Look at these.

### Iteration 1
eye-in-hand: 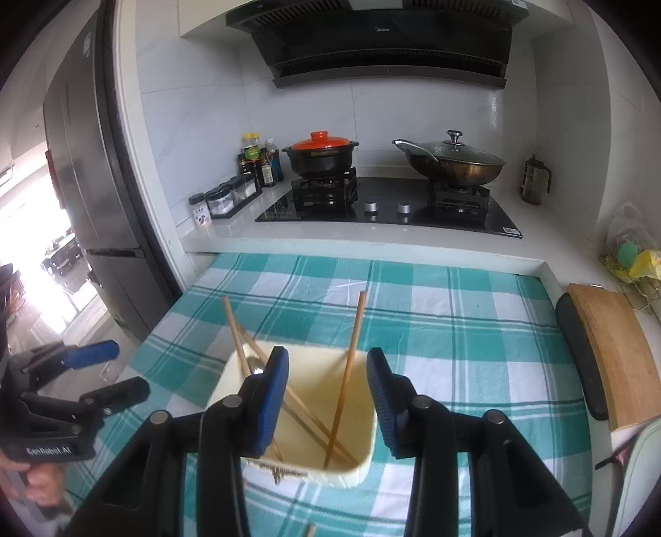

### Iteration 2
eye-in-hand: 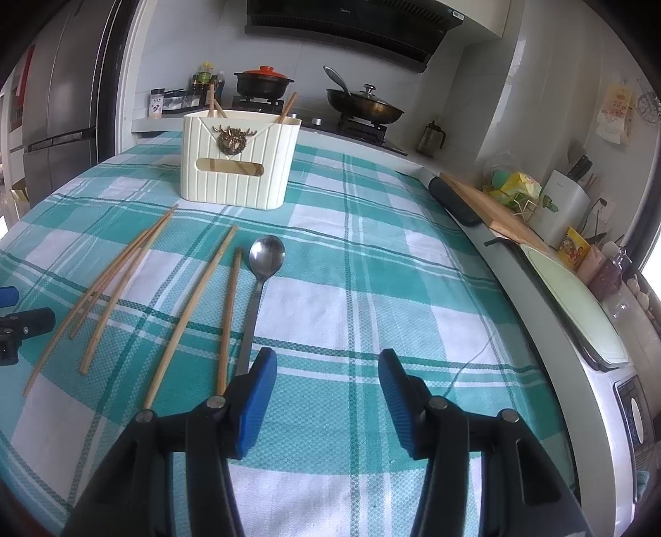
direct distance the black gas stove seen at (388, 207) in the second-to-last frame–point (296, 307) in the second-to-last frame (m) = 0.406

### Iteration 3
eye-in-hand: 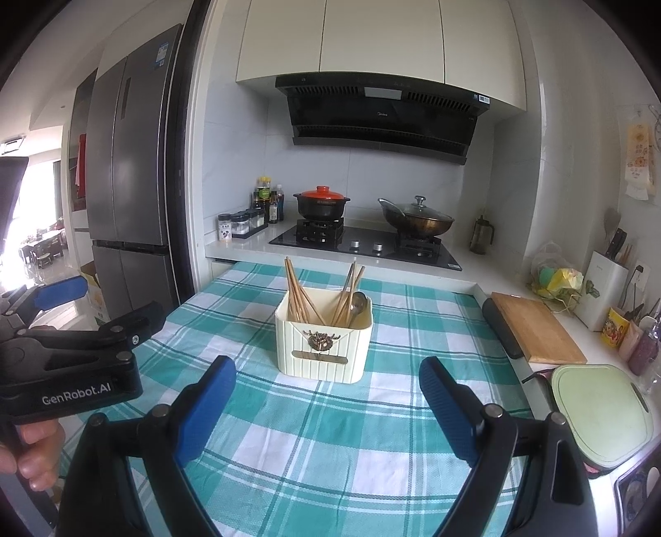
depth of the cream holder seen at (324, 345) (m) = 0.408
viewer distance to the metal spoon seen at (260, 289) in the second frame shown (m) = 0.229
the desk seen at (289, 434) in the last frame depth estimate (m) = 0.337
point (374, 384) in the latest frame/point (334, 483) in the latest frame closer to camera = point (334, 483) in the latest frame
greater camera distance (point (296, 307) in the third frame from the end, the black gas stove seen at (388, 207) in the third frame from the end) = black gas stove seen at (388, 207) in the third frame from the end
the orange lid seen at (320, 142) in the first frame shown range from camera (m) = 0.693
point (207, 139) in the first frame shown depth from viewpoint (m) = 0.747
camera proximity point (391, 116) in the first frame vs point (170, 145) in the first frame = point (170, 145) in the first frame
